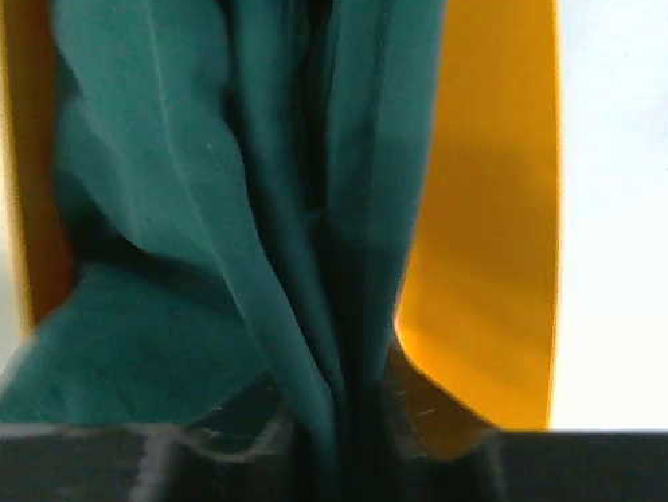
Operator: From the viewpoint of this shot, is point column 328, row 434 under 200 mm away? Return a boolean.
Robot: True
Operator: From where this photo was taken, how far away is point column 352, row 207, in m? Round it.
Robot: 0.10 m.
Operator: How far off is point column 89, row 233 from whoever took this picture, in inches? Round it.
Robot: 8 in.
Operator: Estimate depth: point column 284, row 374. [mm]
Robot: 88 mm.
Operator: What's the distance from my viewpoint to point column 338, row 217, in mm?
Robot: 102 mm.
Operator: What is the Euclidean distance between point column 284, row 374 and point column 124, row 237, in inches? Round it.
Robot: 6 in.
